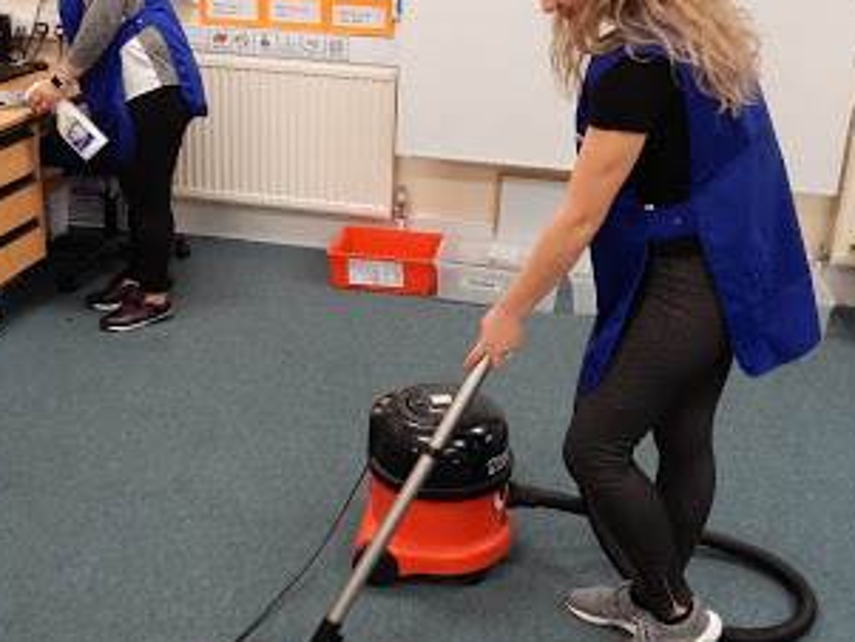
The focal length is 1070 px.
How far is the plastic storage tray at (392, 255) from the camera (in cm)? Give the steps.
Edges: (327, 253), (437, 263)
Actual size ≈ 37.4 cm
Apparent size = √((437 - 327)² + (263 - 253)²) = 110 px
Depth = focal length × actual size / apparent size = 1070 × 37.4 / 110 = 363.8 cm
